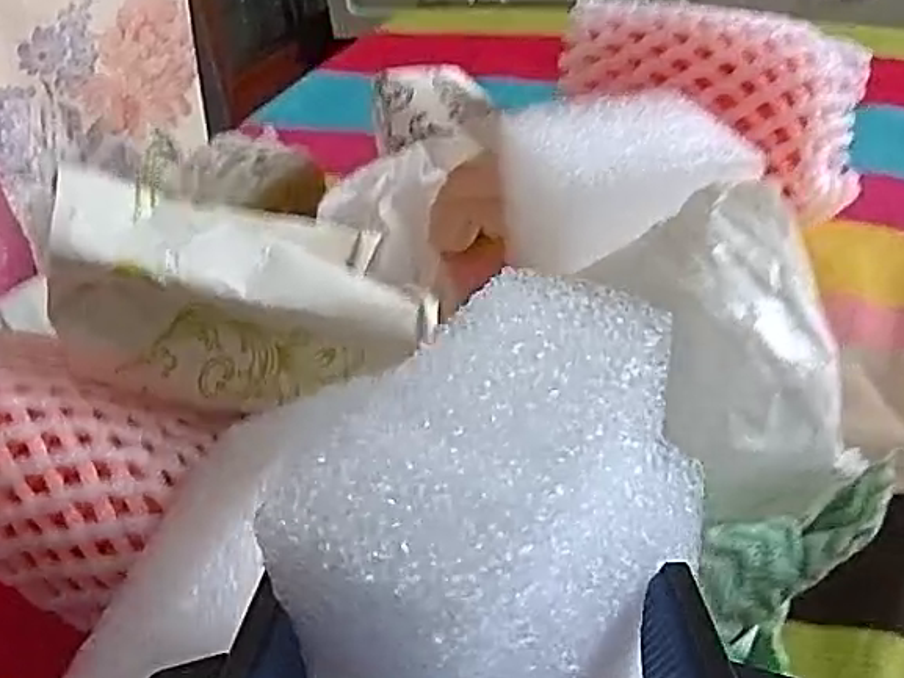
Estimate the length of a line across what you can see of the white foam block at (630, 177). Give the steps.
Actual size ≈ 7.1 cm
Edge pixels: (503, 197), (762, 157)
Size in the image = sqrt((762 - 503)^2 + (197 - 157)^2) = 262 px
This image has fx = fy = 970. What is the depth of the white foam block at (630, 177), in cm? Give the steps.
Distance = focal length * actual size / size in the image = 970 * 7.1 / 262 = 26.3 cm
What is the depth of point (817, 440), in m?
0.186
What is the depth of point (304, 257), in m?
0.212
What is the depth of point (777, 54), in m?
0.282
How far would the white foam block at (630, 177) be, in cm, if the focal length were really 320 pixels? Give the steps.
Distance = focal length * actual size / size in the image = 320 * 7.1 / 262 = 8.7 cm
